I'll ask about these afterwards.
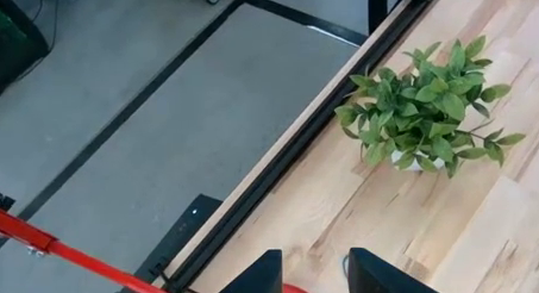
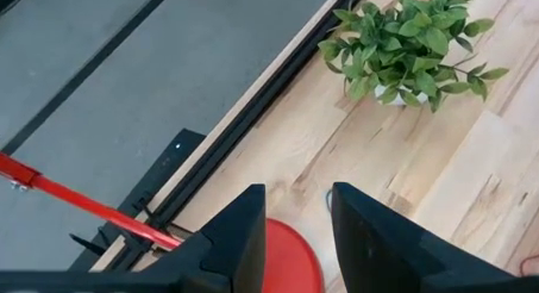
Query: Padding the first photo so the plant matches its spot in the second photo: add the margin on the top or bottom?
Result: bottom
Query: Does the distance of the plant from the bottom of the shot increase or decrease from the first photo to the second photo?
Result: increase
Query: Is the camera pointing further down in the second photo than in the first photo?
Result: yes
